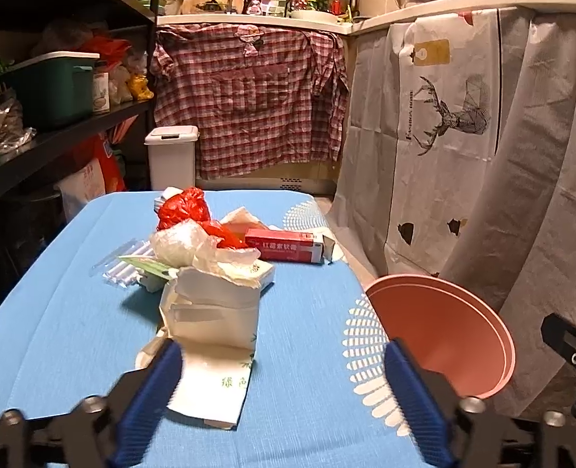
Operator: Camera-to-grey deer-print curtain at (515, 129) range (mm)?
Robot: 391 mm.
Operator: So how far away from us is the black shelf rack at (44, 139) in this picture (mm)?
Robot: 418 mm.
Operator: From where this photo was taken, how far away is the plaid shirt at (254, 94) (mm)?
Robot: 1213 mm.
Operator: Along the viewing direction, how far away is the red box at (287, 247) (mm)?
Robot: 423 mm.
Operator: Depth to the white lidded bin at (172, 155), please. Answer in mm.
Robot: 1061 mm.
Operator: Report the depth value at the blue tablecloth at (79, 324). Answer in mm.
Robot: 275 mm.
